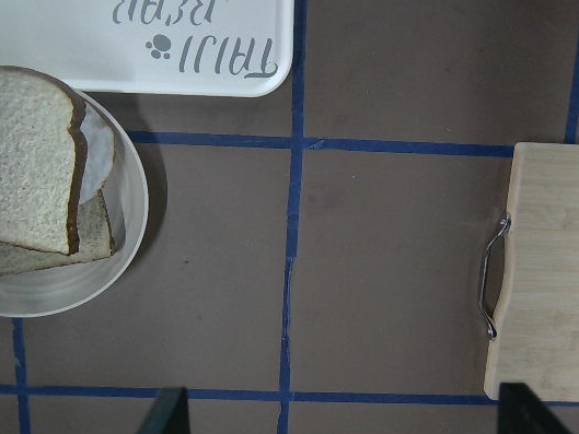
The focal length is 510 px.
(1) Can you estimate how far the surface at [367, 44] is from the surface at [141, 203]? (Unit: centimetres) Tell me briefly.
Solution: About 23.3cm.
(2) Of the surface at [32, 94] and the surface at [578, 274], which one is farther from the camera? Tell me briefly.
Solution: the surface at [578, 274]
(3) The surface at [173, 241] is how far from the camera? (Unit: centimetres) Answer in a sentence.
Solution: The surface at [173, 241] sits about 45.4cm away.
(4) Let me know the depth of the surface at [228, 206]. (Unit: centimetres) Tell me briefly.
Solution: Estimated at 44.7cm.
(5) Could you estimate how far the surface at [367, 44] is from the camera? (Unit: centimetres) Tell me briefly.
Solution: Roughly 41.8cm from the viewpoint.
